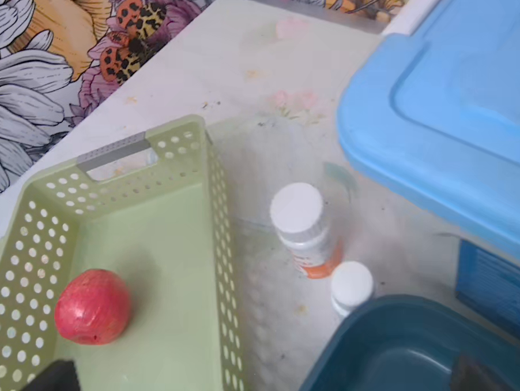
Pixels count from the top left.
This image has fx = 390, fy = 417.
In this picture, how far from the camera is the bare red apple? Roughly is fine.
333 mm
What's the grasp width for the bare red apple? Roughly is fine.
62 mm
